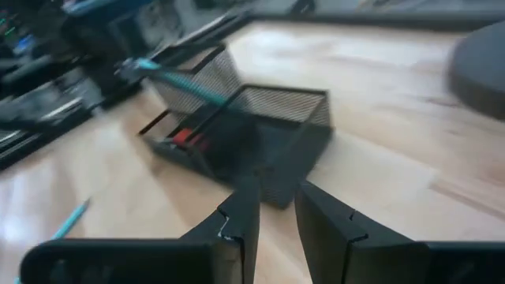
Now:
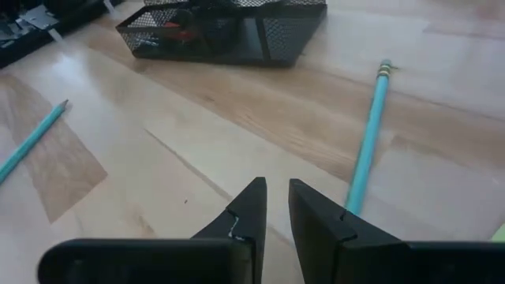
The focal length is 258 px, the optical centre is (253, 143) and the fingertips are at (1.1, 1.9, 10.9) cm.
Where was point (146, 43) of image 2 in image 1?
[163, 146]
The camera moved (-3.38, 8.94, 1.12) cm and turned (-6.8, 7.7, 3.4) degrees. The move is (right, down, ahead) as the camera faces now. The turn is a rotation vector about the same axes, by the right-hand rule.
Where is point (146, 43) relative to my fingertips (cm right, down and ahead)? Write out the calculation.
Same point in image 1: (163, 146)
Lens distortion: small
Without the rotation = (163, 146) rotated by (6.8, -7.7, -3.4) degrees = (121, 121)
Disparity in y = 121 − 43 = 78 px
Pixels from centre = 121 − 143 = -22 px
Depth = (focal length × move down − pixels from centre × move ahead) ÷ disparity = (258 × 8.94 − (-22) × 1.12) ÷ 78 = (2306.52 − (-24.64)) ÷ 78 = 2331.16 ÷ 78 = 29.9 cm
Right of the camera ≈ -12.6 cm
Down from the camera ≈ -11.7 cm
From the fingertips = (right, down, depth) − fingertips = (-12.6, -11.7, 29.9) − (1.1, 1.9, 10.9) = (-13.7, -13.6, 19.0) cm
Between the fingers? no
